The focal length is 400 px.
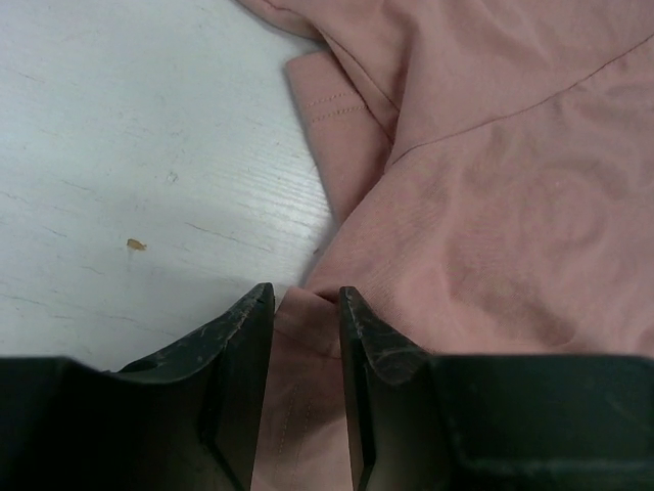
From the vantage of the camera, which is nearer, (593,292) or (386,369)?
(386,369)

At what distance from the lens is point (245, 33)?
0.16 meters

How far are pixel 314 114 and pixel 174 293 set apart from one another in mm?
92

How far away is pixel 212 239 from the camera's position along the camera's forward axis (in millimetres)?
162

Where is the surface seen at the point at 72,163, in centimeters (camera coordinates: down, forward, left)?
(-3.2, 15.0, 9.3)

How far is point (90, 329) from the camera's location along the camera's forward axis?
15.3 cm

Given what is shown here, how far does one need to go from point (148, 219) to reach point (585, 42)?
219mm

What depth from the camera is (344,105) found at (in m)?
0.17

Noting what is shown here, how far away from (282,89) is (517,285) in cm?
13.0

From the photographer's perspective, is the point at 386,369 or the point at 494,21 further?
the point at 494,21

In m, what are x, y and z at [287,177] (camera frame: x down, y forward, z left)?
(-0.030, 0.167, 0.013)

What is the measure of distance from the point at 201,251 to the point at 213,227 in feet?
0.03

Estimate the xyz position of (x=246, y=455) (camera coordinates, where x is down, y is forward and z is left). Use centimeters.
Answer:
(4.9, 9.5, 1.7)

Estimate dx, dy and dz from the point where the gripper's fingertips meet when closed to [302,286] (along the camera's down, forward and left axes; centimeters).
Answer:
(-0.1, 2.1, 0.2)

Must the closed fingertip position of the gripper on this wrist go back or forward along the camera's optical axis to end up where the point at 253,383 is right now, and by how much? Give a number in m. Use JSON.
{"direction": "back", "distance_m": 0.047}

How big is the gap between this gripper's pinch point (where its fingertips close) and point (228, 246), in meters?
0.04

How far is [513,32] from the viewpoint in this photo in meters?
0.18

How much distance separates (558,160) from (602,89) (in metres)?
0.05

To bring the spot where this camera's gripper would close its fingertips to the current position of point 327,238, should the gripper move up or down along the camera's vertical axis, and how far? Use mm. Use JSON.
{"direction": "up", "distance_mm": 21}

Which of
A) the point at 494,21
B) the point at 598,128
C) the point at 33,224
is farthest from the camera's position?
the point at 598,128

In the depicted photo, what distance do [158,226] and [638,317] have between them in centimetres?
22.5

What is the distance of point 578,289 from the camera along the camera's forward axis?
18.2cm

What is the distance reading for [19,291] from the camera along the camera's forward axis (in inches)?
5.81

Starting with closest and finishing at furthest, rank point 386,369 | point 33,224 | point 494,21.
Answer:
1. point 386,369
2. point 33,224
3. point 494,21

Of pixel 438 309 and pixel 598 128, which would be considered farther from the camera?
pixel 598 128

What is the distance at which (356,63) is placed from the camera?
16.0 centimetres

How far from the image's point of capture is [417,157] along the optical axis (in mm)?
153
